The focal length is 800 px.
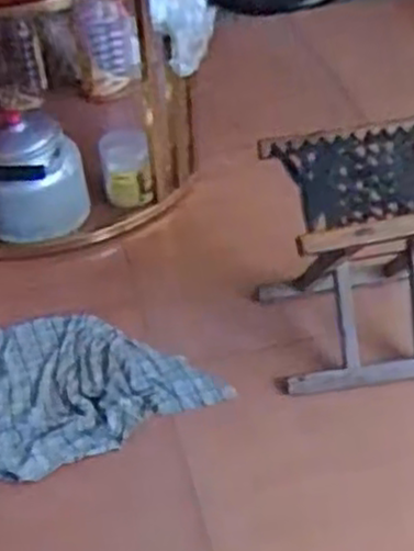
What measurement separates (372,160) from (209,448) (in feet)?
1.558

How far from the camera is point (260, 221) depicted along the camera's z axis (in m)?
1.418

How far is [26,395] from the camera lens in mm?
1191

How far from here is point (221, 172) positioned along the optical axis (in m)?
1.522

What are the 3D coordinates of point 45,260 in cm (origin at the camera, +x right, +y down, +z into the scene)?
(-28.9, -2.3, 144.1)

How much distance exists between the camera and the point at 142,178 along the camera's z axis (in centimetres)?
147.7

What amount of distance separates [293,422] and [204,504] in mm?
181

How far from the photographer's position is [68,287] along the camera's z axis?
1432 mm

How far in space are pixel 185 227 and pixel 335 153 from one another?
365mm

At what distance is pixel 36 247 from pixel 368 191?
60.7cm

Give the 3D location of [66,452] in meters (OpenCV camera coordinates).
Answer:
(-0.201, 0.253, 1.111)

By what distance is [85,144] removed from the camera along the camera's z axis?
1.659 m

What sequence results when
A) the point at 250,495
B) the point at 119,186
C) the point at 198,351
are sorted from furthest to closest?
1. the point at 119,186
2. the point at 198,351
3. the point at 250,495

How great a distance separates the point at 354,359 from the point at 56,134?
0.645 meters

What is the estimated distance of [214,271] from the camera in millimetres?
1396

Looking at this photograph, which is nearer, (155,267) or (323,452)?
(323,452)

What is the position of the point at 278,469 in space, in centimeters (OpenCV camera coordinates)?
(10.2, 27.5, 110.8)

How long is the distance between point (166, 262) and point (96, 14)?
1.833 ft

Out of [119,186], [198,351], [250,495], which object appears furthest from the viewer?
[119,186]

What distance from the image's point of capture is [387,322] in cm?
138.0

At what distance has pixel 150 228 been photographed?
1.483m

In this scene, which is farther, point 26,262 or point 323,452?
point 26,262
